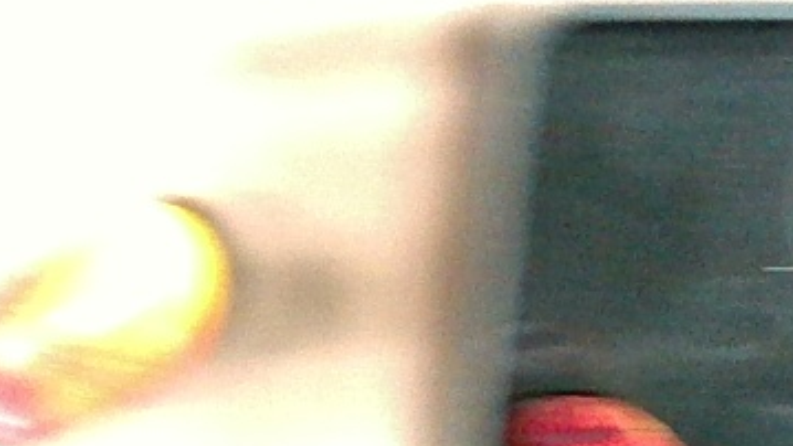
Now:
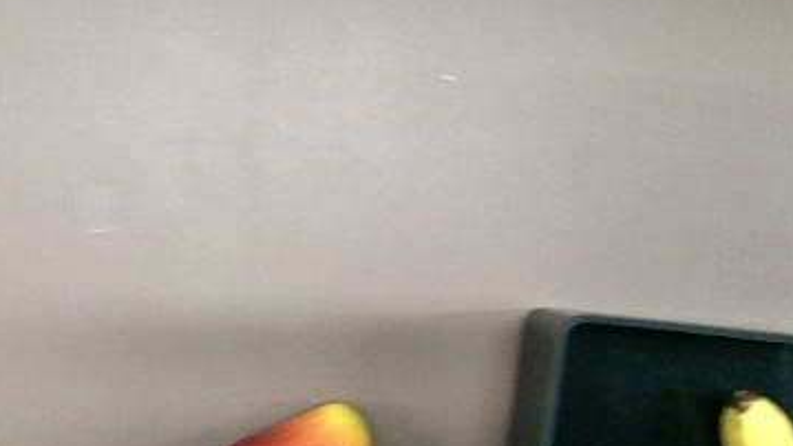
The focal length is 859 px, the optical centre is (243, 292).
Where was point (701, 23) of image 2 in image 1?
out of view
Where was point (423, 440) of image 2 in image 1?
[304, 242]
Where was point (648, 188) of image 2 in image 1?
out of view
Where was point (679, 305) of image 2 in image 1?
out of view
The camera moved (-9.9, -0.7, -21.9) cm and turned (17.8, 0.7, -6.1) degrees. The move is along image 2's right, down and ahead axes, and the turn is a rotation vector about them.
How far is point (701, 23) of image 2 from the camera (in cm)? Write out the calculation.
Match in image 1: out of view, so can't triangulate
Estimated depth ≈ 50.9 cm
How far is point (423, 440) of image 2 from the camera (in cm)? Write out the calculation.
Match in image 1: (304, 242)
Lens distortion: small
Corrected for the turn = (304, 242) rotated by (-17.8, -0.7, 6.1) degrees = (286, 520)
Shift in x = 286 - 423 = -137 px
Pixels from centre = 286 - 243 = 43 px
Depth = (focal length * move right - pixels from centre * move ahead) / shift = (859 * (-9.9) - 43 * (-21.9)) / (-137) = (-8504.1 - (-941.7)) / (-137) = -7562.4 / (-137) = 55.2 cm
